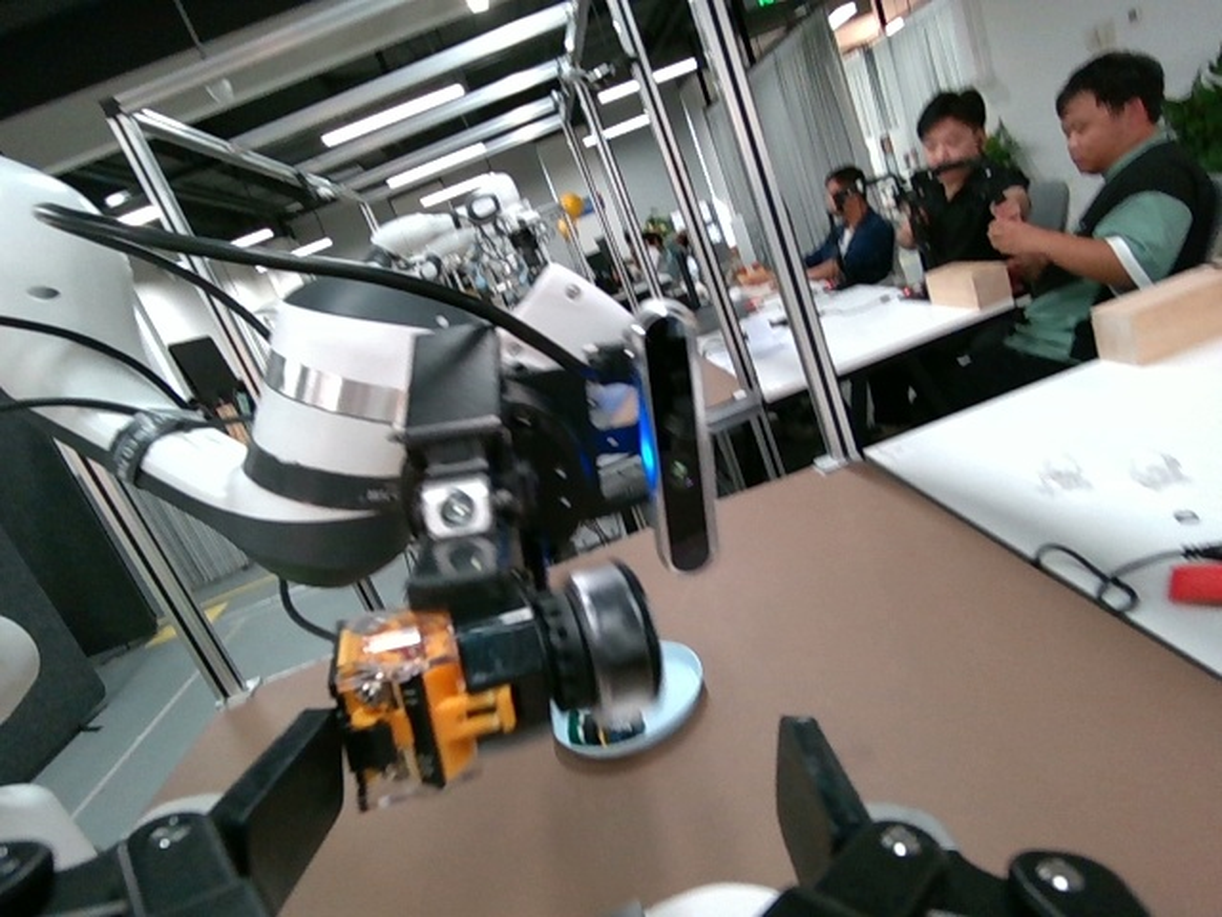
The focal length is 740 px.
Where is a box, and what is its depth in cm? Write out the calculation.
Position in the image: (969, 285)
Edges: (927, 285), (1011, 285)
Size in pixels = 1011 - 927 = 84 px
Real size: about 24.2 cm
Distance = focal length * real size / size in pixels = 740 * 24.2 / 84 = 213.2 cm
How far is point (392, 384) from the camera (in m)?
0.310
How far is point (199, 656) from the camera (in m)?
1.234
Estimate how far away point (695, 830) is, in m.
0.642
